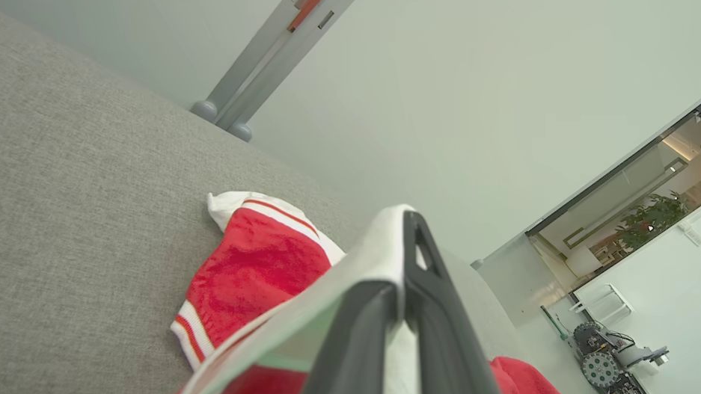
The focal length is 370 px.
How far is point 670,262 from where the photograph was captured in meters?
2.865

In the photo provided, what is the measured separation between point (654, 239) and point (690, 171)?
89.0 cm

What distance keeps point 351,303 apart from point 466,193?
3.159ft

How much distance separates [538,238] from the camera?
388.2 cm

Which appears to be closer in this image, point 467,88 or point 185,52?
point 185,52

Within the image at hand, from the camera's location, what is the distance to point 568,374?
1877mm

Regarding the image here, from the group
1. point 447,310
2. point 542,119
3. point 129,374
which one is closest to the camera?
point 447,310

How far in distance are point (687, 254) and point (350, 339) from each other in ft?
13.127

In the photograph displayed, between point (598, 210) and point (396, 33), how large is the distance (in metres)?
4.025

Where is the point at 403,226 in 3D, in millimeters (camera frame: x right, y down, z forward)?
(14, 8, 95)

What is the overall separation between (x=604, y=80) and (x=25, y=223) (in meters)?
1.044

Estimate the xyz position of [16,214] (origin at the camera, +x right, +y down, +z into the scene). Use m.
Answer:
(-0.164, 0.009, 0.190)

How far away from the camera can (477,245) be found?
116.6cm

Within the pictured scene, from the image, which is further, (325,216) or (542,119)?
(542,119)

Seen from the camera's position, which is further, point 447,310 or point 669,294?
point 669,294

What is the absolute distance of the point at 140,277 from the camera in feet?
0.697

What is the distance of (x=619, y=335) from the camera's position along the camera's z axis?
2127mm

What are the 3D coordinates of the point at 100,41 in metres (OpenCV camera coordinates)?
(-0.368, -0.230, 0.572)

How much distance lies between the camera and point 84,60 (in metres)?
0.322

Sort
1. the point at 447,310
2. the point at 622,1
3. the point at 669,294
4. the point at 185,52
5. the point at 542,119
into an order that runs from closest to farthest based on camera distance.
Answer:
1. the point at 447,310
2. the point at 185,52
3. the point at 622,1
4. the point at 542,119
5. the point at 669,294

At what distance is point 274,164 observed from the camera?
0.433 m

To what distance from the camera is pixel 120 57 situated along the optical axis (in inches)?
23.35
